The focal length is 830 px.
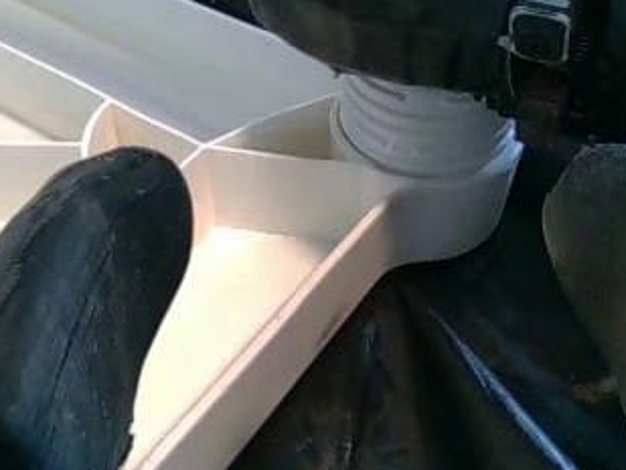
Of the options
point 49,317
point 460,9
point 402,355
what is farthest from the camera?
point 402,355

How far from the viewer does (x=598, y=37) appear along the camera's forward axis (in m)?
0.162

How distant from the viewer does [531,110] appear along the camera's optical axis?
17.0cm

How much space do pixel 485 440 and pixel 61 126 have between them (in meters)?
0.147

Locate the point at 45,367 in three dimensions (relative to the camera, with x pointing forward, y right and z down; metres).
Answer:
(0.062, -0.020, 0.010)

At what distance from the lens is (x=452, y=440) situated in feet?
0.635

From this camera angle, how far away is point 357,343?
0.209 metres

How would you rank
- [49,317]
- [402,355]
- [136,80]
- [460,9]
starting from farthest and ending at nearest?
[136,80] → [402,355] → [460,9] → [49,317]

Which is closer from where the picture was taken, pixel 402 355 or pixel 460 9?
pixel 460 9

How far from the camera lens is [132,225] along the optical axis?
0.082 m

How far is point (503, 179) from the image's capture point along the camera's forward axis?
0.692 feet

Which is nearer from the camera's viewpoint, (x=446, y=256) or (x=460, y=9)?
(x=460, y=9)

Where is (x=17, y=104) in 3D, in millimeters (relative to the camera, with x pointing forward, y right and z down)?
(251, -92, -41)

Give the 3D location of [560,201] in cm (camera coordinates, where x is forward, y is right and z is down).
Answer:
(10.1, 3.0, -0.4)

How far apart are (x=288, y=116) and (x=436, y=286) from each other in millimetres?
59

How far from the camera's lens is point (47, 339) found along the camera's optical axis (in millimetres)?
64

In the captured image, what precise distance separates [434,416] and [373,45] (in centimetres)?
8.7

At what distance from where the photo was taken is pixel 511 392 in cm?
20.1

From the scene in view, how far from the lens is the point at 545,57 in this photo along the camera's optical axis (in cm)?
15.6

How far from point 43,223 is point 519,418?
0.148 metres

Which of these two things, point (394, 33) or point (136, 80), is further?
point (136, 80)

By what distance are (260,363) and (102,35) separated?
0.155 metres

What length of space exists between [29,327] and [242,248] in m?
0.154
